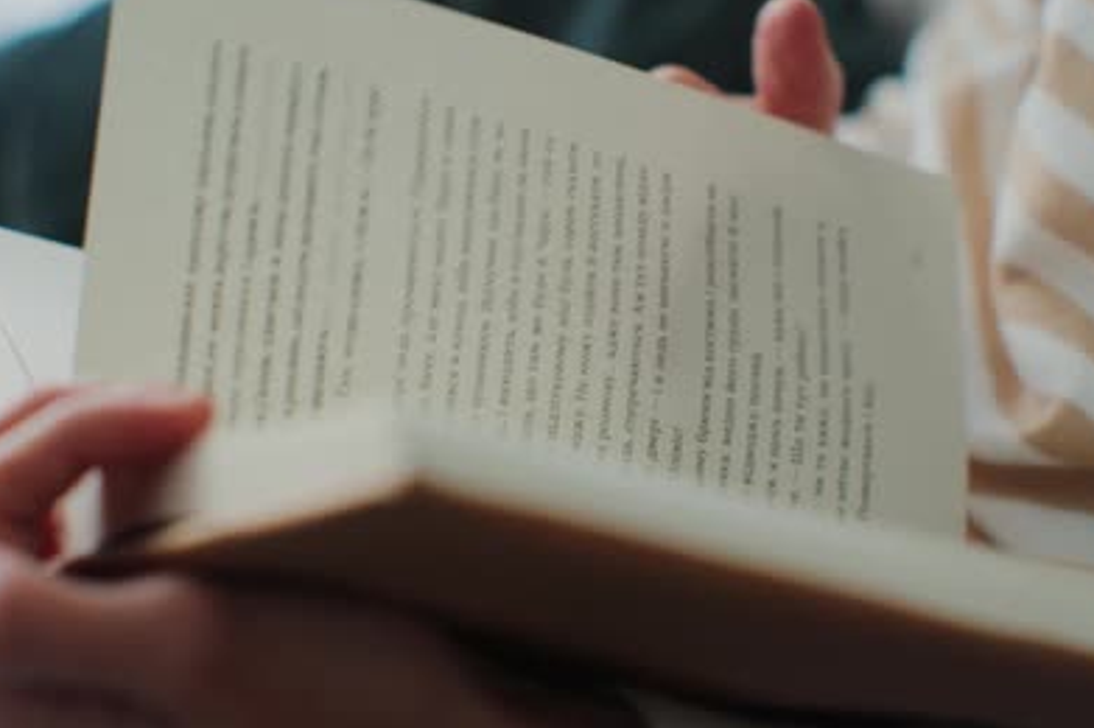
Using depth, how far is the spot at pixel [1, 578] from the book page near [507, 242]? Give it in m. 0.158 m
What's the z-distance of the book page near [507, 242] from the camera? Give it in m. 0.566 m
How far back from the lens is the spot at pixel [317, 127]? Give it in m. 0.547 m
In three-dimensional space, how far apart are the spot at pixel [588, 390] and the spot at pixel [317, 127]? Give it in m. 0.083 m
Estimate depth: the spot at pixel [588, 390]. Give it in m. 0.568 m
